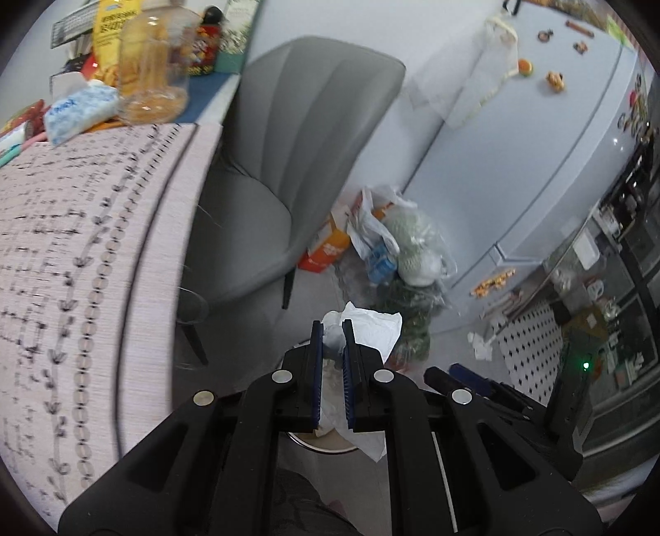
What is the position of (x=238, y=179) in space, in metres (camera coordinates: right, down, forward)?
(-0.267, -0.250, 0.684)

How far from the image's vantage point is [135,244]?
154mm

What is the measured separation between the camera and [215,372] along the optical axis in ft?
2.426

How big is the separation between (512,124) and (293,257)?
0.744 metres

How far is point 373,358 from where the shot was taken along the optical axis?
0.092m

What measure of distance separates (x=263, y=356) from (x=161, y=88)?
83.2 centimetres

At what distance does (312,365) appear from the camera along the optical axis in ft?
0.282

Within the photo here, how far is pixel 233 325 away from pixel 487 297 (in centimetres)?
99.5

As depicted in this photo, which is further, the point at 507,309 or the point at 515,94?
the point at 507,309

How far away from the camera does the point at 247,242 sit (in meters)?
0.559

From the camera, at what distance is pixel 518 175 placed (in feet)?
1.782

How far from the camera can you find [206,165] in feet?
0.767

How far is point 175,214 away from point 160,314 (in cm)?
9.3

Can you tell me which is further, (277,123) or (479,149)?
(479,149)

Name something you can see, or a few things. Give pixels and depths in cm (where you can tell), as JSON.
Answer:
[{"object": "crumpled white tissue", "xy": [371, 330], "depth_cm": 13.7}, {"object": "patterned tablecloth", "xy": [83, 247]}]

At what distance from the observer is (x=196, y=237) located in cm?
52.2

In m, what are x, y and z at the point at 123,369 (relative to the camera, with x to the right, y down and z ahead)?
(-0.122, 0.062, 0.103)

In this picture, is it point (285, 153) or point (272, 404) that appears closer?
point (272, 404)
